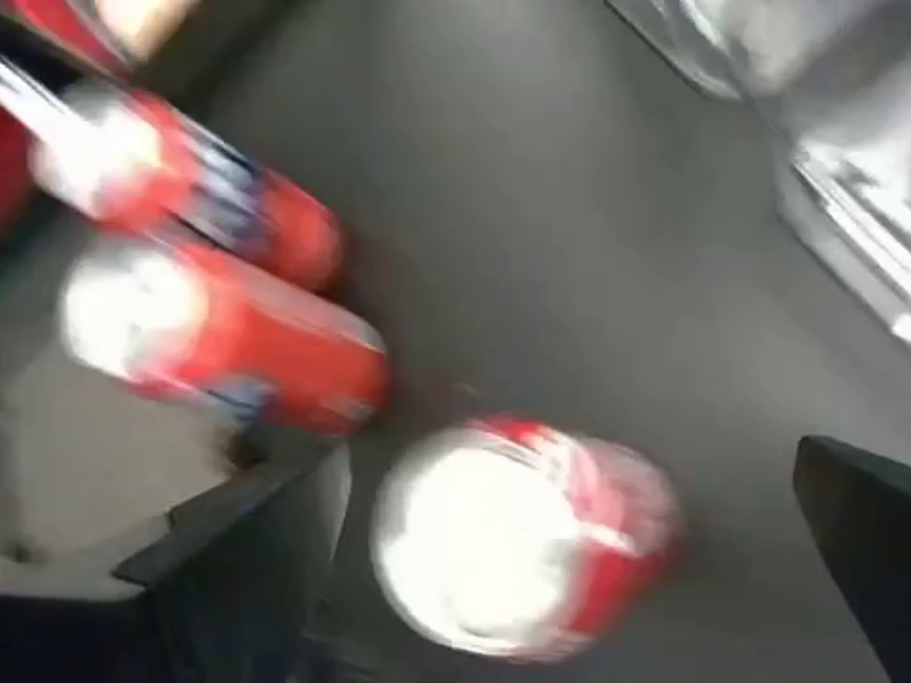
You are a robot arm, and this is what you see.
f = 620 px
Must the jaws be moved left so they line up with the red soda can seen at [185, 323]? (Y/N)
Y
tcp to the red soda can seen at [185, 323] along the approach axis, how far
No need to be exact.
roughly 11 cm
